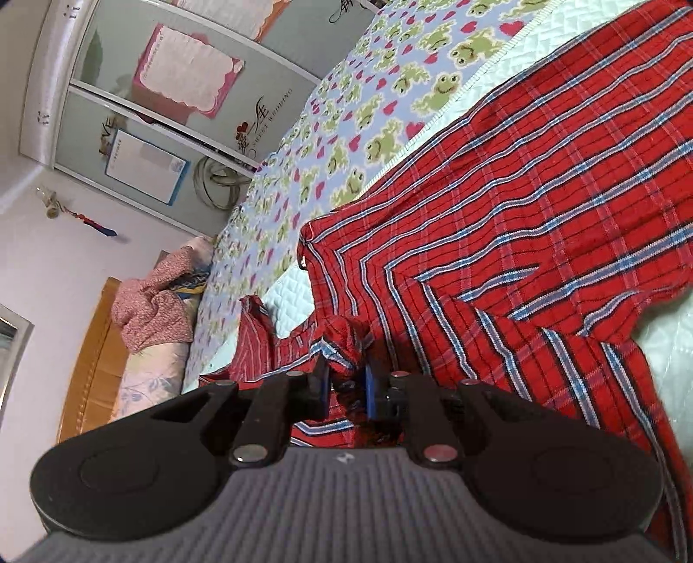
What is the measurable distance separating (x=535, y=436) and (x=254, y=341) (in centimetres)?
39.5

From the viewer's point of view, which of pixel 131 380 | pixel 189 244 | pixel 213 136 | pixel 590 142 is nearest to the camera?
pixel 590 142

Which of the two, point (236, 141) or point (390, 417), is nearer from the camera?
point (390, 417)

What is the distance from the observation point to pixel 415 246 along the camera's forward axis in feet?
0.739

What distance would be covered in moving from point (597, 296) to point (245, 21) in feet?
6.081

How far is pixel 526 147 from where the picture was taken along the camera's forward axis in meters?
0.165

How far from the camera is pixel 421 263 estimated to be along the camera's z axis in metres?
0.214

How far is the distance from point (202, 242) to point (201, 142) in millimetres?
842

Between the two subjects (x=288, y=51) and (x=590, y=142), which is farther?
(x=288, y=51)

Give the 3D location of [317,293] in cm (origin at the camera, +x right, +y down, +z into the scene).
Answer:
(-3.1, 1.0, 31.3)

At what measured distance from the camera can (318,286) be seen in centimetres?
31.8

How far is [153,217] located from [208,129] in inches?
32.35

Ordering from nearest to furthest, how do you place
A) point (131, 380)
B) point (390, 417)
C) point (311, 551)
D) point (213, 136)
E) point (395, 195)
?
point (311, 551) → point (390, 417) → point (395, 195) → point (131, 380) → point (213, 136)

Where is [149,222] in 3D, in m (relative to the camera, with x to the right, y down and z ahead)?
(-1.431, -0.440, 1.958)

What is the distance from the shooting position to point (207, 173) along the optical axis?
1.858m

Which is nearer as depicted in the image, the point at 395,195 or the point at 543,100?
the point at 543,100

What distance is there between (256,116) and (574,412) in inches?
76.06

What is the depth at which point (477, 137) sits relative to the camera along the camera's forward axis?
0.204 metres

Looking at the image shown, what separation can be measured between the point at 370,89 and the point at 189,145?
5.503 feet

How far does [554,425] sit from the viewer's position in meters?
0.057

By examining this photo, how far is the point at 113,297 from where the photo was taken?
1.392 metres

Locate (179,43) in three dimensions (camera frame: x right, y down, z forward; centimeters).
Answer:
(-91.6, -130.7, 119.4)

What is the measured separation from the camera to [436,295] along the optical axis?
19.2cm
